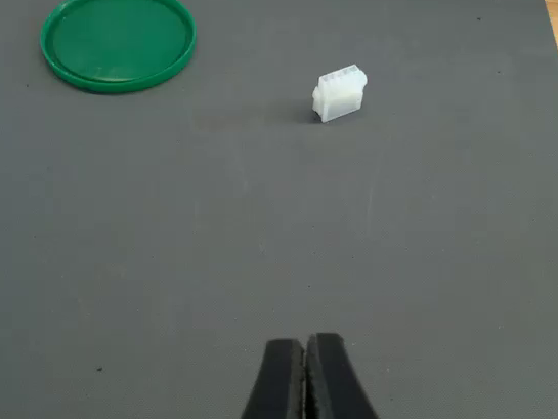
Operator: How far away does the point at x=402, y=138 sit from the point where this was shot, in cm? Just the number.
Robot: 33.6
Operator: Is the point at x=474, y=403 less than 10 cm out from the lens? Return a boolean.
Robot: false
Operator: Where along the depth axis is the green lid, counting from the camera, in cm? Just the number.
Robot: 36.6
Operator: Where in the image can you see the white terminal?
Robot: x=341, y=94
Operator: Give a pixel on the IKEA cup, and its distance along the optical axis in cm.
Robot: not in this picture
